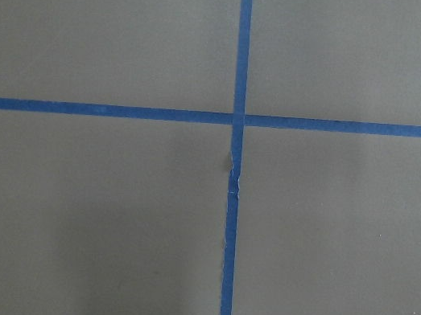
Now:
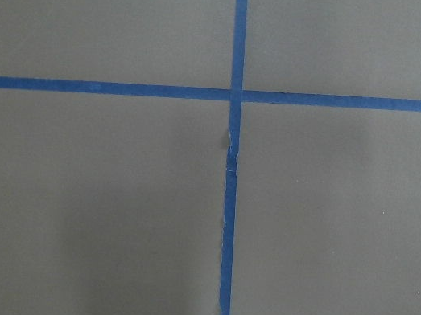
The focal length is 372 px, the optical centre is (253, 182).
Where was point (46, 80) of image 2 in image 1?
[52, 103]
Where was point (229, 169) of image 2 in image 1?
[230, 191]
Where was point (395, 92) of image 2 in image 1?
[392, 117]
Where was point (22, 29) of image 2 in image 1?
[29, 52]
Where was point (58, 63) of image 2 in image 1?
[64, 86]
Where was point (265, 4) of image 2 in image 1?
[267, 31]
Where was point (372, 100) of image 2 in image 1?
[370, 125]
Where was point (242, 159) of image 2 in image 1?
[244, 181]
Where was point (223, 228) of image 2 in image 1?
[224, 249]
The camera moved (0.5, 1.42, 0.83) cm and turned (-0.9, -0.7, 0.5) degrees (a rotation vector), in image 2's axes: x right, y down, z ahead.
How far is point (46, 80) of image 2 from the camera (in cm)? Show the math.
In image 1: (52, 103)
Lens distortion: small
Without the rotation = (52, 103) rotated by (0.9, 0.7, -0.5) degrees = (56, 99)
Disparity in y = 99 - 80 = 19 px
Pixels from centre = 99 - 182 = -83 px
Depth = (focal length * move down - pixels from centre * move ahead) / disparity = (372 * 1.42 - (-83) * 0.83) / 19 = (528.24 - (-68.89)) / 19 = 597.13 / 19 = 31.4 cm
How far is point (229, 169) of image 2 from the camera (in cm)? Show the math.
In image 1: (230, 191)
Lens distortion: small
Without the rotation = (230, 191) rotated by (0.9, 0.7, -0.5) degrees = (235, 185)
Disparity in y = 185 - 169 = 16 px
Pixels from centre = 185 - 182 = 3 px
Depth = (focal length * move down - pixels from centre * move ahead) / disparity = (372 * 1.42 - 3 * 0.83) / 16 = (528.24 - 2.49) / 16 = 525.75 / 16 = 32.9 cm
